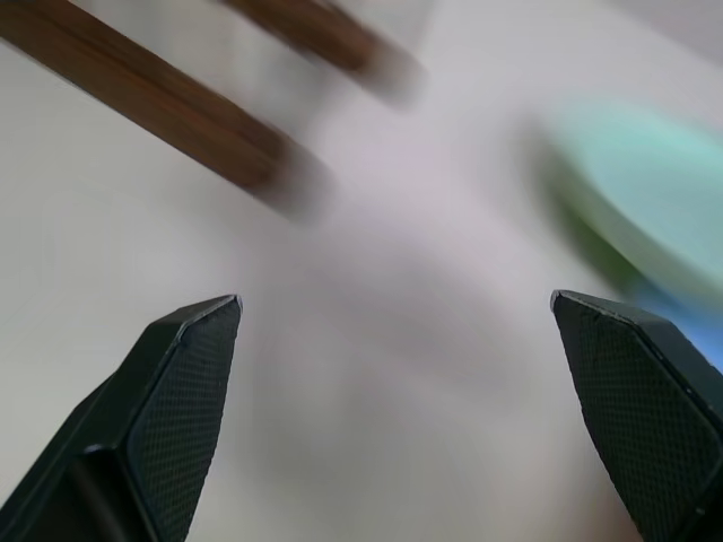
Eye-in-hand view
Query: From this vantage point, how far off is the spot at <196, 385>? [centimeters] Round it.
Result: 8 cm
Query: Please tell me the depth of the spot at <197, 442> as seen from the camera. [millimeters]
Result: 77 mm
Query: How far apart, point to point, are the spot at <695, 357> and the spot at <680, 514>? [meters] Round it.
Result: 0.02 m
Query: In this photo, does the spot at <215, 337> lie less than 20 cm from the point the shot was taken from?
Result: yes
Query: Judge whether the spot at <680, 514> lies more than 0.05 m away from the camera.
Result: yes
